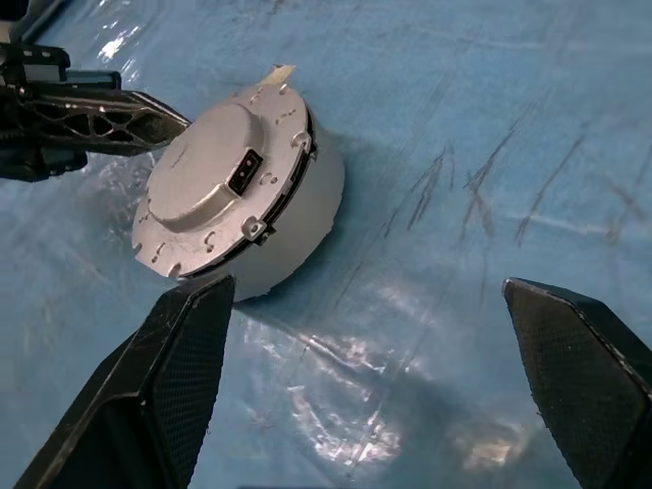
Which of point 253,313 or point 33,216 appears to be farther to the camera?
point 33,216

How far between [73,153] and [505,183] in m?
0.197

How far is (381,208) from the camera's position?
0.524ft

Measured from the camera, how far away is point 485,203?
140 millimetres

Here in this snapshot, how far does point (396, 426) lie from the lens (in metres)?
0.120

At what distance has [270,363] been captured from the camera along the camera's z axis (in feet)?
0.499

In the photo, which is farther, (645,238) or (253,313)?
(253,313)

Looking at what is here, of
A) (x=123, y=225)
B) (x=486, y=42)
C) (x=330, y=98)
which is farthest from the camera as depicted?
(x=123, y=225)

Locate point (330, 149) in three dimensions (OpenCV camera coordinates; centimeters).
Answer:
(0.4, -3.8, 16.0)

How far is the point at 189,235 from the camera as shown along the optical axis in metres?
0.154

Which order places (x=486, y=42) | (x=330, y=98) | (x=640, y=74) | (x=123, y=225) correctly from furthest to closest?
1. (x=123, y=225)
2. (x=330, y=98)
3. (x=486, y=42)
4. (x=640, y=74)

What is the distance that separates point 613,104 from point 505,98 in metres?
0.036

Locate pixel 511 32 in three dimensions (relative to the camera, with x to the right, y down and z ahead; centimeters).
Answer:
(8.2, -9.1, 16.8)

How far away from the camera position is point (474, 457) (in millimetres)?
106

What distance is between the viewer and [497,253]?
0.130m

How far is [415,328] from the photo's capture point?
5.18 inches

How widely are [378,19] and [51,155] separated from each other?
0.183 m

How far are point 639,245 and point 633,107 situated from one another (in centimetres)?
5.0

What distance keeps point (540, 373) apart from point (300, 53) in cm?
22.0

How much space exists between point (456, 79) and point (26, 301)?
29.6cm

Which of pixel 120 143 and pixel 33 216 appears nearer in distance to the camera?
pixel 120 143

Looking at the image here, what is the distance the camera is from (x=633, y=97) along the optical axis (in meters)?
0.129

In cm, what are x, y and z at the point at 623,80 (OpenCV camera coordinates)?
(10.3, -5.6, 13.4)
